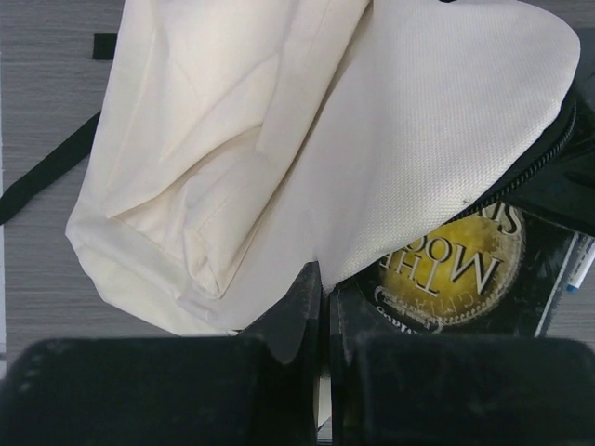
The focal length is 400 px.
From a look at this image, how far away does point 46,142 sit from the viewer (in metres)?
0.41

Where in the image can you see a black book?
(443,265)

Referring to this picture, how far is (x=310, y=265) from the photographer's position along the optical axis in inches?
5.66

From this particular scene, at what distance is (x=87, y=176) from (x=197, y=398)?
395 millimetres

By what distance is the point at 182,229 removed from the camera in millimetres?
353

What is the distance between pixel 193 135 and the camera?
0.34 metres

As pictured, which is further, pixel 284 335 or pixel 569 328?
pixel 569 328

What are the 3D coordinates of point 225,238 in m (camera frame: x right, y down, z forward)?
(-0.058, 0.013, 0.337)

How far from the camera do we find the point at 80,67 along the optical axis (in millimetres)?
406

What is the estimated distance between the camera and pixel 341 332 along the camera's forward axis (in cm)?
8.3

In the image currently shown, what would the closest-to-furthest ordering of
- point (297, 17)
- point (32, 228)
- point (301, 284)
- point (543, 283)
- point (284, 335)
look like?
point (284, 335), point (301, 284), point (543, 283), point (297, 17), point (32, 228)

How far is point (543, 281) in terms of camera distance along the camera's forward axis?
0.18 m

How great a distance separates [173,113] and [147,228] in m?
0.11

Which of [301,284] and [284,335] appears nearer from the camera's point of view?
[284,335]

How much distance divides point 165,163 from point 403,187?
0.883ft

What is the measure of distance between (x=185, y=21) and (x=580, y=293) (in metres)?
0.43

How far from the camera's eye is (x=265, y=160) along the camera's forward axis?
12.80 inches

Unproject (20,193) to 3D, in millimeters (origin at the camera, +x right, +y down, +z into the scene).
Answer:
(-274, -29, 420)
